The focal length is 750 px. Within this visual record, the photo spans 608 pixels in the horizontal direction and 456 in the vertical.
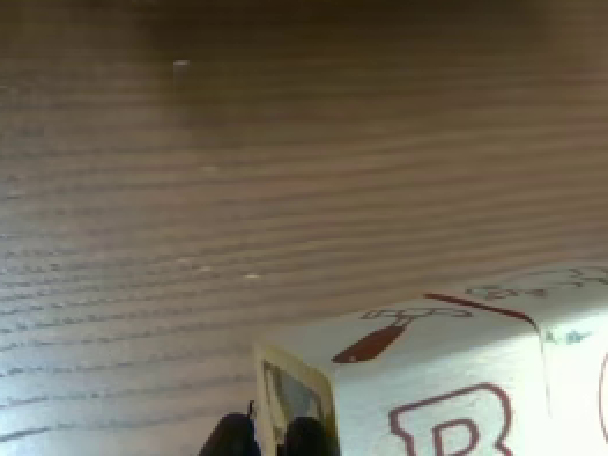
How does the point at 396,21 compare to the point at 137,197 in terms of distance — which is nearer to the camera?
the point at 137,197

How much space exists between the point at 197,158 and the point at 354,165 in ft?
0.149

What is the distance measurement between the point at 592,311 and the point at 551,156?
0.451 feet

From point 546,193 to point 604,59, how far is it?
0.047 metres

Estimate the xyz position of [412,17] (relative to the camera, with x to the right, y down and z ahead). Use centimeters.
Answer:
(2.9, -5.7, 20.2)

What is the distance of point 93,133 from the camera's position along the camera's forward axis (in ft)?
0.553

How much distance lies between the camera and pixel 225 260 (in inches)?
7.58

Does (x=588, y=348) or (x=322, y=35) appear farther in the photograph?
(x=322, y=35)

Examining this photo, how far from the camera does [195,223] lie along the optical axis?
0.611 feet

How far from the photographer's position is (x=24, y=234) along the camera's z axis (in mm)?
167

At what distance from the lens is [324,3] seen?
0.189m

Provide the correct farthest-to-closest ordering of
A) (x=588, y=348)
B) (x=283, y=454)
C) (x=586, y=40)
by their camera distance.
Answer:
(x=586, y=40) → (x=588, y=348) → (x=283, y=454)

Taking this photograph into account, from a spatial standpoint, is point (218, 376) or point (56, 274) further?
point (218, 376)

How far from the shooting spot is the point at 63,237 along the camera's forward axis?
171 mm

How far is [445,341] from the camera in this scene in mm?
104

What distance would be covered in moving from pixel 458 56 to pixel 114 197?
0.105 metres

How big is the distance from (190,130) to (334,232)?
0.167 feet

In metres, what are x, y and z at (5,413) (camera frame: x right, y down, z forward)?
(-0.070, 0.043, 0.175)

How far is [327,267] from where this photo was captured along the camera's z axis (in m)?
0.208

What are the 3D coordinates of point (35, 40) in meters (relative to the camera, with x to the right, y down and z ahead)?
(-0.058, -0.040, 0.158)

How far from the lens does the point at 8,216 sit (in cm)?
16.4

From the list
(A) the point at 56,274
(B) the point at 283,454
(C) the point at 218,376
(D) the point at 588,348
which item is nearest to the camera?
(B) the point at 283,454

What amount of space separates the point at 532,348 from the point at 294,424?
0.119 feet
